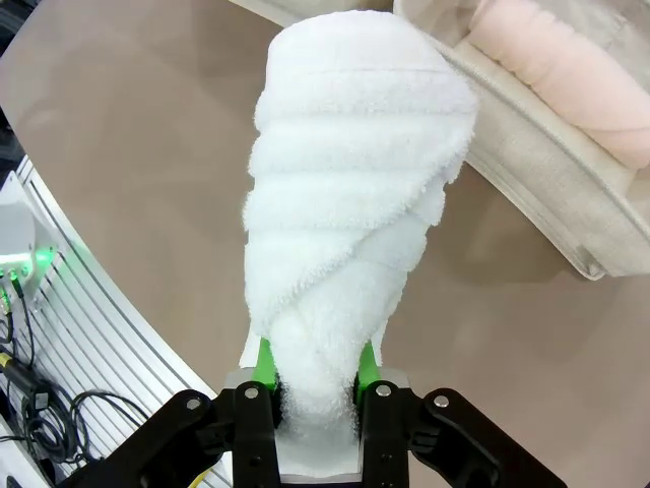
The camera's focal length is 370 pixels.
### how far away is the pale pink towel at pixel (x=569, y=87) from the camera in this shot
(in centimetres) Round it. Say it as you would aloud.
twenty-five centimetres

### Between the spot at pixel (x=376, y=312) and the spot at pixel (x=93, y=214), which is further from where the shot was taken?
the spot at pixel (x=93, y=214)

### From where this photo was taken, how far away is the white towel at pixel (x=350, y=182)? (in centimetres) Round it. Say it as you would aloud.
eleven centimetres

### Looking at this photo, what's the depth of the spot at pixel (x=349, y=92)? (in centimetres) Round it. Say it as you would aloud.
ten centimetres

